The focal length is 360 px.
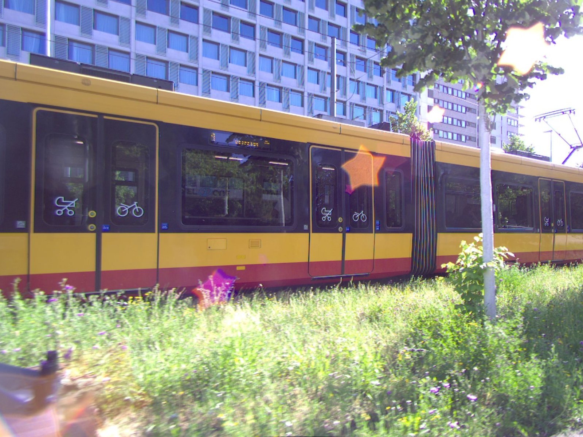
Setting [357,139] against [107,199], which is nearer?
[107,199]

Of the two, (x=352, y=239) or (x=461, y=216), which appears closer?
(x=352, y=239)

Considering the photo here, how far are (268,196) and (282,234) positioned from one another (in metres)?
0.69

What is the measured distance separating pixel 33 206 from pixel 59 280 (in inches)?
38.4

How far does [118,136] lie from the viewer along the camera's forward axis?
5.18 metres

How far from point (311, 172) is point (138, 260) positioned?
3.21m

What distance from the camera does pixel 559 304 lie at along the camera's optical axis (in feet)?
17.6

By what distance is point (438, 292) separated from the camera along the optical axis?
21.5 ft

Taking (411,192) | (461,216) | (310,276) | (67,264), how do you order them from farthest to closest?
(461,216) > (411,192) > (310,276) > (67,264)

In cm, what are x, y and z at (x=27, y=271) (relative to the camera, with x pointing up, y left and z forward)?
(-64, 328, 461)

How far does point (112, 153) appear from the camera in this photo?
17.1ft

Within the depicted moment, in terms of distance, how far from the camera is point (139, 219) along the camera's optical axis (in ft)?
17.3

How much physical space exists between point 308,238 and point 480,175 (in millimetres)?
3099

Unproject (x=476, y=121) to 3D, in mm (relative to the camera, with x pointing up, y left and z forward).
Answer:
(1170, -2310, 4402)

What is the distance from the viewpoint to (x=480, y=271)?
4.40m

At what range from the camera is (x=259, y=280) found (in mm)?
6237

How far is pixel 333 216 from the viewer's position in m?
6.98

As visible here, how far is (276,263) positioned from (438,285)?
3326 millimetres

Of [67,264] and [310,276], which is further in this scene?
[310,276]

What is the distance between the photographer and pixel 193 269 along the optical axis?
563 centimetres

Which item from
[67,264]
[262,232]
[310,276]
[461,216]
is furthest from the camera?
[461,216]

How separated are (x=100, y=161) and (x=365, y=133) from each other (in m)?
4.80

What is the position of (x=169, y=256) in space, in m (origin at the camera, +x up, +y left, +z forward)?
(-0.55, 1.84, 5.50)
